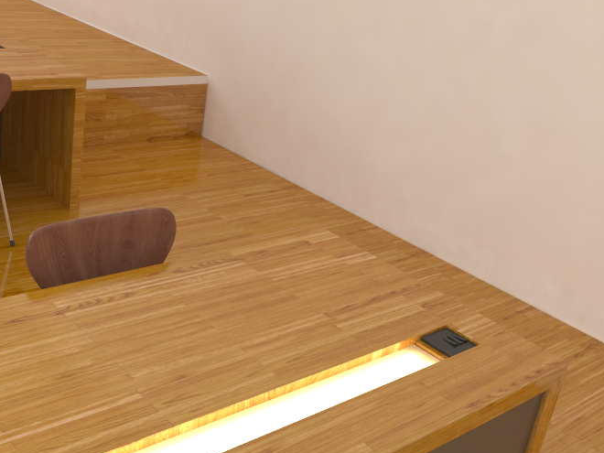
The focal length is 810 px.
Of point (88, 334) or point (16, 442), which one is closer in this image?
point (16, 442)

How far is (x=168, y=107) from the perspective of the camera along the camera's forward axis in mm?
4691

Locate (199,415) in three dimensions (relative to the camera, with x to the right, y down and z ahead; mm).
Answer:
(-174, 320, 1375)

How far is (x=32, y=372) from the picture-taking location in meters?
1.41

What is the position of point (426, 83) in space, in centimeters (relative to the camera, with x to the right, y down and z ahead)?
(56, -64, 367)

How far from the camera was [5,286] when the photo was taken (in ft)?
9.42

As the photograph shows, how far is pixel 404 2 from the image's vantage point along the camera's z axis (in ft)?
12.1

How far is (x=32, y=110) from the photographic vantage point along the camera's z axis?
3708 millimetres

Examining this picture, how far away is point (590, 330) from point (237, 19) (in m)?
2.52

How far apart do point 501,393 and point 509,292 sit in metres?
1.98

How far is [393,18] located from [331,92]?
524 millimetres

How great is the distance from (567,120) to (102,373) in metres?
2.34

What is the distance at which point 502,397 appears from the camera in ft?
5.22

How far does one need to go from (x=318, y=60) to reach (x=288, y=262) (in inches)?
91.7

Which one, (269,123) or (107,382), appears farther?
(269,123)

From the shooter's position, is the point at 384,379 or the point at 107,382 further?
the point at 384,379

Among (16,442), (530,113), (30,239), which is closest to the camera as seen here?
(16,442)

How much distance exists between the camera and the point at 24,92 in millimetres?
3744

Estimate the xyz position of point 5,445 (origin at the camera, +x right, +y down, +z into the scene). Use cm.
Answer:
(-45, 33, 123)

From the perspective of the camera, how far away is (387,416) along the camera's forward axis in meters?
1.46

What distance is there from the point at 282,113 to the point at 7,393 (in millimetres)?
3195

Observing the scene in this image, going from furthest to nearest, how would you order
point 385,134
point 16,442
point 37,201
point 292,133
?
1. point 292,133
2. point 385,134
3. point 37,201
4. point 16,442

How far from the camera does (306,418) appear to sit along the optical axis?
142cm
